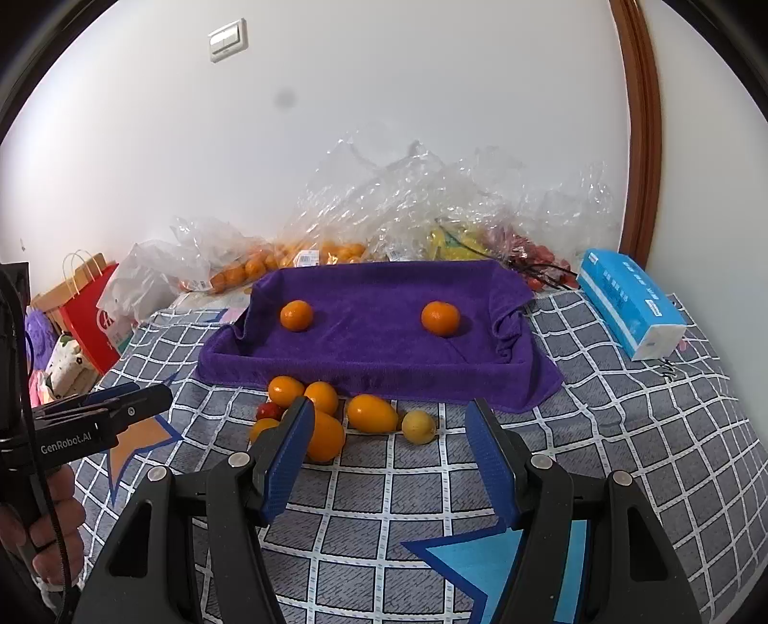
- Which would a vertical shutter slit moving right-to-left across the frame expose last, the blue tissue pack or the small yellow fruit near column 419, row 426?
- the small yellow fruit
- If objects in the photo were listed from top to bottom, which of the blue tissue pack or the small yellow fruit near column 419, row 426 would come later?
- the small yellow fruit
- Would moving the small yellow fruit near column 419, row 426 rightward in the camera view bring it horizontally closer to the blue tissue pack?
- yes
